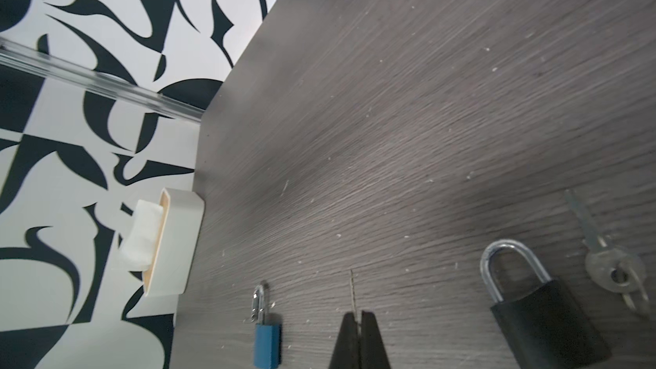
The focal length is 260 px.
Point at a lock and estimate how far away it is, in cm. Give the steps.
Pixel: (554, 341)
Endpoints: (499, 326), (568, 291)
Size in the image = √((568 - 499)² + (326 - 291)²) = 77 px
Real size ≈ 3.1 cm
Distance from the camera = focal length · real size / size in the image = 260 · 3.1 / 77 = 10.5 cm
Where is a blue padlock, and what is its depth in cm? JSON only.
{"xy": [267, 331], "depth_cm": 25.3}
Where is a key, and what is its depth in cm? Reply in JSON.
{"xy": [615, 268], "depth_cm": 10.2}
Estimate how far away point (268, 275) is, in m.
0.296
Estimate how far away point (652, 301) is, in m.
0.094
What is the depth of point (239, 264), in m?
0.357
